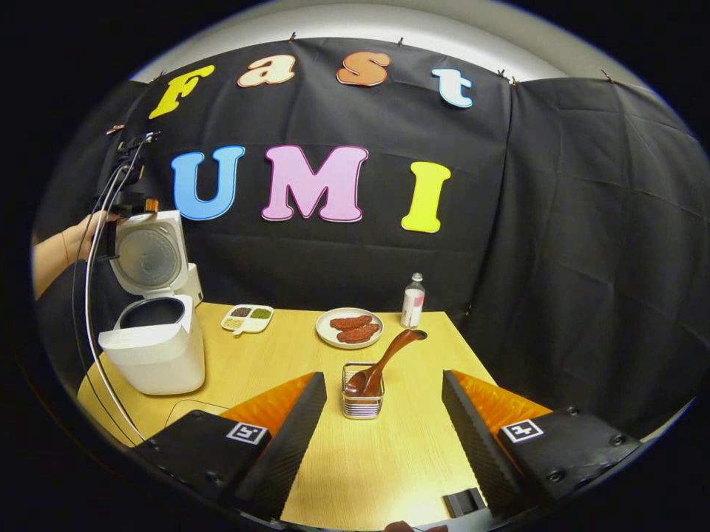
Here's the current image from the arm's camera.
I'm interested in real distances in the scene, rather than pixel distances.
> How far is it from the spot at (242, 378) over to the spot at (511, 355)?
0.986 metres
> If I drew a straight line from the spot at (248, 303) to the spot at (489, 192), how long would it be?
1.110 metres
> From the camera's point of view, is the spot at (336, 425) or the spot at (466, 298) farther away?
The spot at (466, 298)
> What's the camera's distance to the spot at (248, 303)?
0.874 metres
> Estimate how far from the lens the spot at (511, 355) is.
0.771 metres
> Let me know the depth of the spot at (489, 192).
0.825 metres
